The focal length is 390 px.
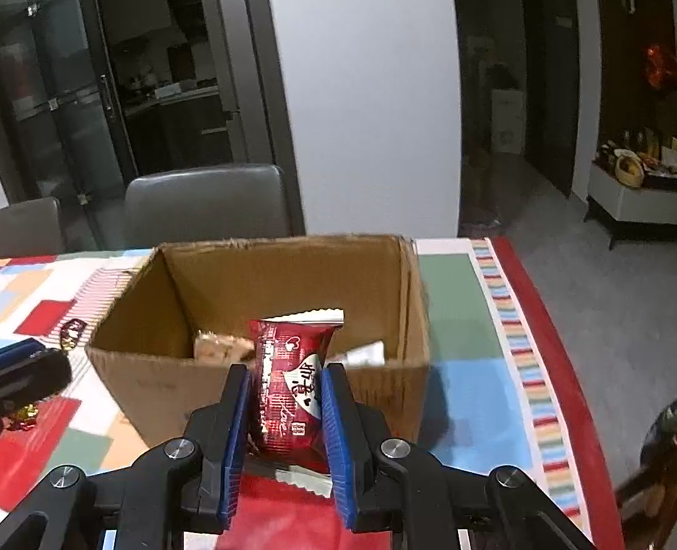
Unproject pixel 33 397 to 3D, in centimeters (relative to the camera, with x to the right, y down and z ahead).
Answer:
(-12.1, 5.1, 11.5)

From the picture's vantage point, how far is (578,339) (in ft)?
4.425

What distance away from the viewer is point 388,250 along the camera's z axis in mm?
327

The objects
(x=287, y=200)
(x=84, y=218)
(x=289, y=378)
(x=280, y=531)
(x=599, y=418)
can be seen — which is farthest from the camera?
(x=84, y=218)

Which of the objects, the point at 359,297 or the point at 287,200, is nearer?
the point at 359,297

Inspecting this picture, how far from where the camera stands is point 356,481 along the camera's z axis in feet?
0.230

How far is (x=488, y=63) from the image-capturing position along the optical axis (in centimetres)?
298.3

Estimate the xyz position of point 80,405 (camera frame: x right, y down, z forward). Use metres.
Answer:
(-0.297, 0.157, 0.362)

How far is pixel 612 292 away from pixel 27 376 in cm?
205.0

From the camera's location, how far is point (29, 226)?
72.3 cm

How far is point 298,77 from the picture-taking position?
116.9cm

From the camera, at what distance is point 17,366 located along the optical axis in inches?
4.44

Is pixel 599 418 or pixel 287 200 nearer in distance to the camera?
pixel 287 200

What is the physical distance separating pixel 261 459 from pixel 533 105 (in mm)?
3494

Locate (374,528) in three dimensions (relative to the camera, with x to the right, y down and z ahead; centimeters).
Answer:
(0.9, 5.1, 6.6)

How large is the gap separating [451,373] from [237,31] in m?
1.383

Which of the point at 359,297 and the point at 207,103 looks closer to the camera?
the point at 359,297

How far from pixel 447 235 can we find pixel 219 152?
2540 mm

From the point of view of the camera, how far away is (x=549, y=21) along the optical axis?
2093 millimetres

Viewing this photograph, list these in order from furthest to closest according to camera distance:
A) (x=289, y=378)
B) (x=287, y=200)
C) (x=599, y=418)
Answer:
1. (x=599, y=418)
2. (x=287, y=200)
3. (x=289, y=378)

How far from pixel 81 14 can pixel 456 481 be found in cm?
182.4

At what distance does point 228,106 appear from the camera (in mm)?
1470

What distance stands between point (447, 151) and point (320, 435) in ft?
4.377
